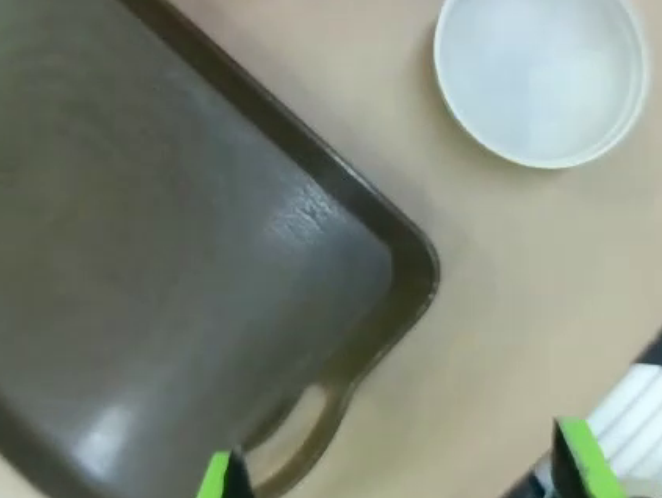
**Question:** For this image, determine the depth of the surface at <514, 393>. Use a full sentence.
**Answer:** The photo places the surface at <514, 393> at a depth of 32.7cm.

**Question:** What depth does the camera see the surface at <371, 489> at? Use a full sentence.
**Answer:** In this image, the depth of the surface at <371, 489> is roughly 32.9cm.

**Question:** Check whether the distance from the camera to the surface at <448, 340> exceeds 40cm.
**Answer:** nope

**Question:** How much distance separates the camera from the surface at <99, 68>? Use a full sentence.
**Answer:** The estimated depth of the surface at <99, 68> from the camera is 28.7cm.

